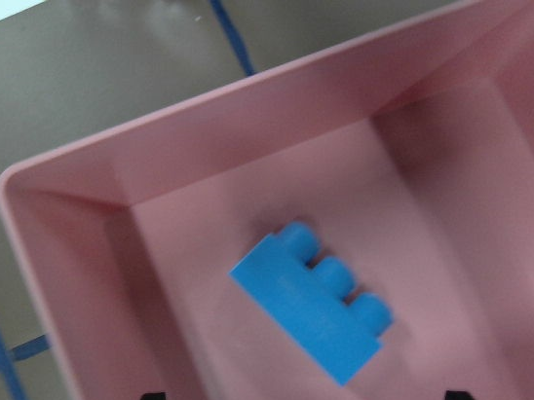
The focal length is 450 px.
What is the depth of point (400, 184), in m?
0.318
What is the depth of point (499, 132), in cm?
32.4
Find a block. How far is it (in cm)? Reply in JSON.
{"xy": [303, 297], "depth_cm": 27.4}
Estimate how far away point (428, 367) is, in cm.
30.4
